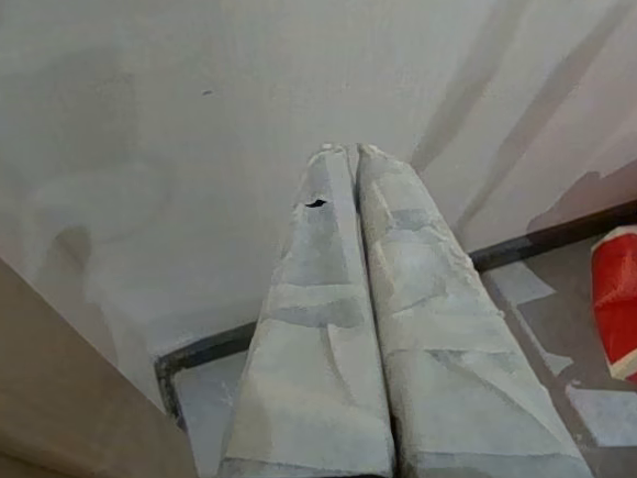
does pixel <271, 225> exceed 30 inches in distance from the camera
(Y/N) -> N.
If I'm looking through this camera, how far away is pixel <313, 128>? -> Approx. 41.7 centimeters.
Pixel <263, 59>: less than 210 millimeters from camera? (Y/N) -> N.
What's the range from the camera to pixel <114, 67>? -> Approx. 31.2 centimeters.
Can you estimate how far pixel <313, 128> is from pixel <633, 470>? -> Approx. 50.4 centimeters.
